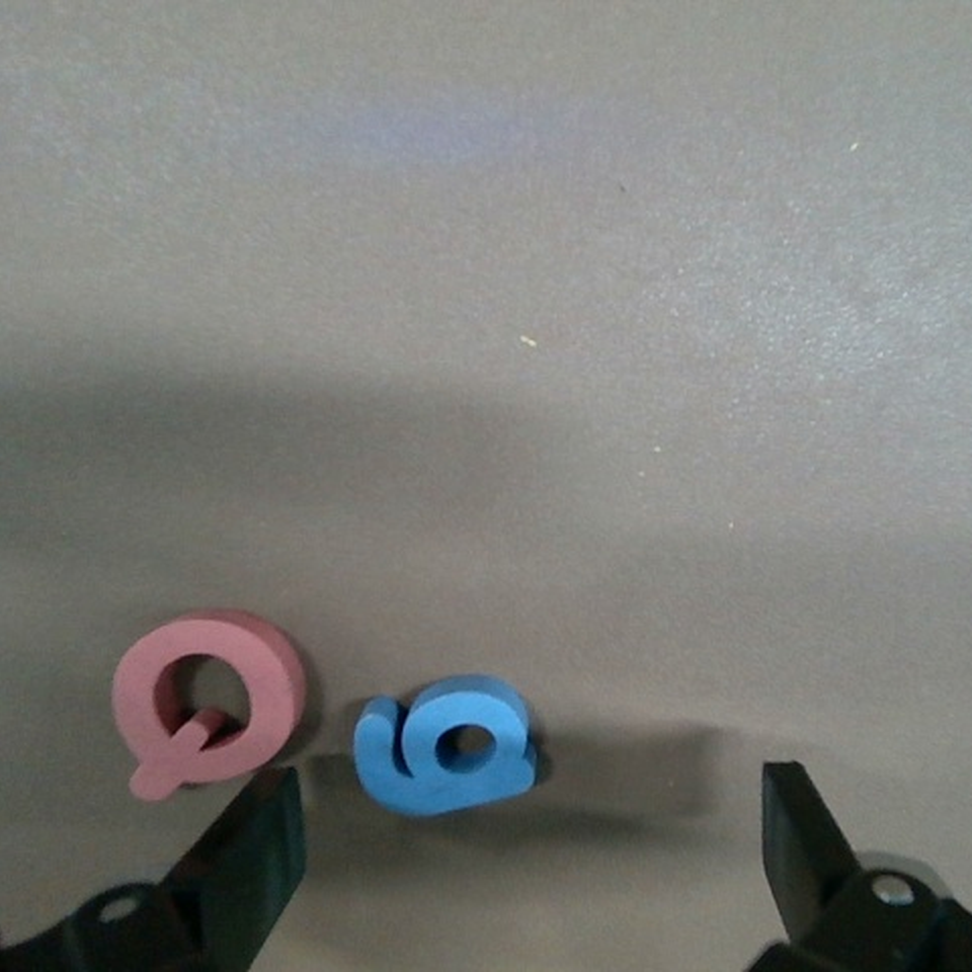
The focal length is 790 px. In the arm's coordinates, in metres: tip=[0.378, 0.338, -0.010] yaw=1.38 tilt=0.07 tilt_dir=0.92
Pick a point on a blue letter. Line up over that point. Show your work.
Blue letter: at (442, 748)
Where the gripper would land: (534, 774)
Gap right in the image ≈ -0.017 m
Gap up in the image ≈ 0.011 m
Image right, in the arm's axes = (cos(yaw), sin(yaw)) = (cos(1.38), sin(1.38)) = (0.190, 0.982)
Image up, in the arm's axes = (-sin(yaw), cos(yaw)) = (-0.982, 0.190)
Move = gap right × image right + gap up × image up = -0.017 × (0.190, 0.982) + 0.011 × (-0.982, 0.190) = (-0.014, -0.015) m
Target = tip + move = (0.378, 0.338) + (-0.014, -0.015) = (0.364, 0.323) m
Length of the move = √((-0.014)² + (-0.015)²) = 0.021 m
Lined up before the move (within 0.02 m)? 0.021 ≥ 0.02, so no
